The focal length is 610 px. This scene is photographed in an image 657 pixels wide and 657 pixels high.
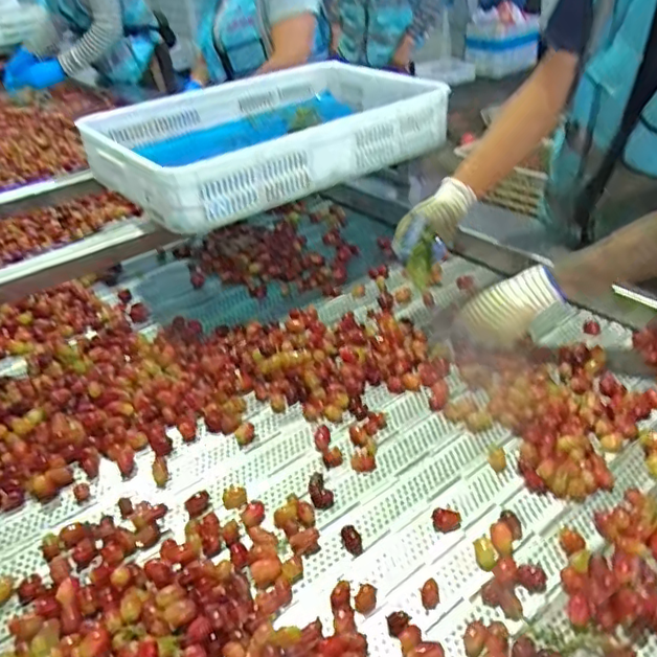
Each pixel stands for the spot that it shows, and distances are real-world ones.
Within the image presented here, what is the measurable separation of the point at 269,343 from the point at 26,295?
40.1cm

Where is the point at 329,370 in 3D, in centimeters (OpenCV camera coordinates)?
(0.1, 6.0, 86.8)

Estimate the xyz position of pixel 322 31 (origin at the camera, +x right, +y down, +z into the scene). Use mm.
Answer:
(-15, -765, 1586)

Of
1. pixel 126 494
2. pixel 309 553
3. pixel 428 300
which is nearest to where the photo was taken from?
pixel 309 553

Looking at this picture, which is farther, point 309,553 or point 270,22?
point 270,22

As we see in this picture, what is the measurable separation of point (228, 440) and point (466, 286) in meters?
0.502

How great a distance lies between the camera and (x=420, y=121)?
1141mm

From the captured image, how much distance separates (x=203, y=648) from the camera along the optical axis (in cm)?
54.5

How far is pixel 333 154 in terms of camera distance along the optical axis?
104.0cm

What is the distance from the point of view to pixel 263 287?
43.78 inches

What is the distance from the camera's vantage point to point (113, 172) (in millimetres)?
1015

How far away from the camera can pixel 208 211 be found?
947 millimetres

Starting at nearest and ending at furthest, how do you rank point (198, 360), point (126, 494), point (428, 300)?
point (126, 494), point (198, 360), point (428, 300)

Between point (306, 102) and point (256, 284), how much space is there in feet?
1.570

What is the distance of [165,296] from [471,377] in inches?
22.71

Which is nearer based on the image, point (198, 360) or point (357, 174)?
point (198, 360)

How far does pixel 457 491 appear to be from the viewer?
0.709 m

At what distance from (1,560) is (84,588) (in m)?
0.120

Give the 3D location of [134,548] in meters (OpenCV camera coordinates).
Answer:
(-0.211, 0.239, 0.667)

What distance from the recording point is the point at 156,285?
1.167m

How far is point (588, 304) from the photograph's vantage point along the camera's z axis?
3.187 feet

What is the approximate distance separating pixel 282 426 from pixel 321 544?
0.195 metres

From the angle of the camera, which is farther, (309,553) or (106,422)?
(106,422)
